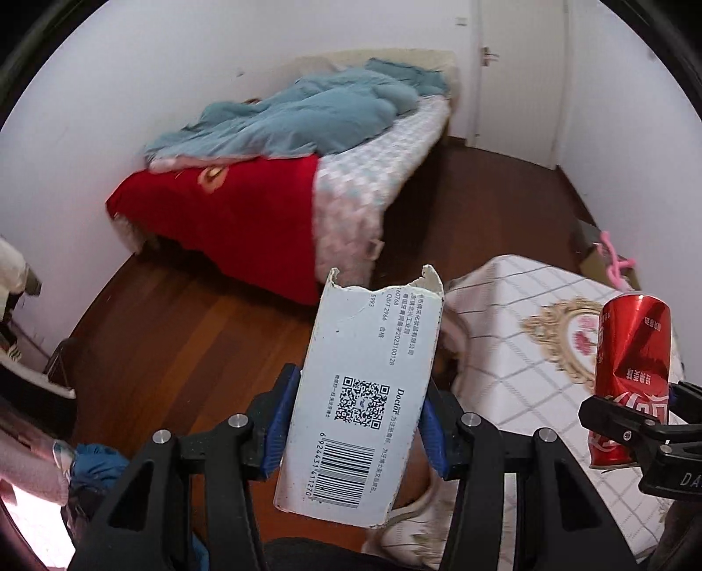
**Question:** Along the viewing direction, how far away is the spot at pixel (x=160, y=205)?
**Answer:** 86.5 centimeters

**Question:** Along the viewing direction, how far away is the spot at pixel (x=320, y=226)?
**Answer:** 64.5 centimeters

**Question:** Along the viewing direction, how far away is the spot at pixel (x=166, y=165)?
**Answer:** 81.5 centimeters

